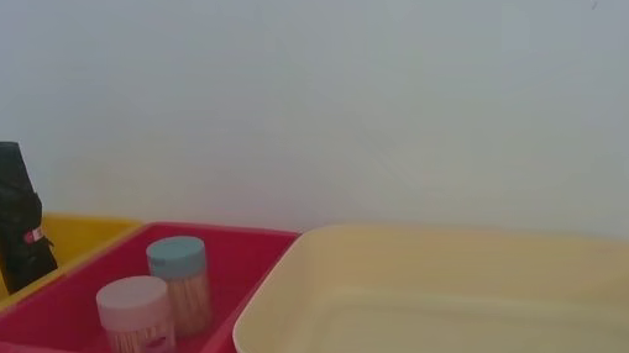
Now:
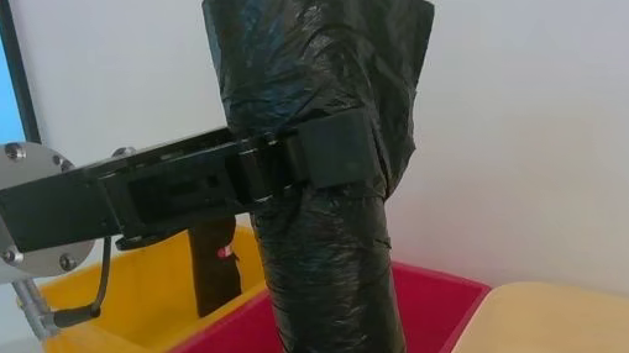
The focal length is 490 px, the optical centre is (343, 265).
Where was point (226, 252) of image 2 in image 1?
[35, 236]
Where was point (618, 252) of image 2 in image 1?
[404, 189]
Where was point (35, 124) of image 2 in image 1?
out of view
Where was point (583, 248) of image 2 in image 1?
[377, 190]
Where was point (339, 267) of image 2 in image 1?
moved
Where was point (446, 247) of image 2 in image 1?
[263, 206]
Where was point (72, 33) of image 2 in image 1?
out of view
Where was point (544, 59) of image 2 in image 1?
[315, 24]
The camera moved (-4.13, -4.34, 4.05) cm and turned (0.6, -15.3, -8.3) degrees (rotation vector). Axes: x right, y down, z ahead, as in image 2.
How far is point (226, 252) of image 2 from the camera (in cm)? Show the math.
In image 1: (35, 236)
Lens distortion: small
Without the rotation = (35, 236) rotated by (-0.6, 15.3, 8.3) degrees = (200, 214)
Parallax in y = 214 − 252 = -38 px
Pixels from centre = 214 − 265 = -51 px
Depth = (focal length × move down − pixels from centre × move ahead) ÷ parallax = (490 × (-4.34) − (-51) × 4.05) ÷ (-38) = (-2126.6 − (-206.55)) ÷ (-38) = -1920.05 ÷ (-38) = 50.5 cm
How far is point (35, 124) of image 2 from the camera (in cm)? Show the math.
In image 1: out of view, so can't triangulate
Depth by eye ≈ 84.0 cm
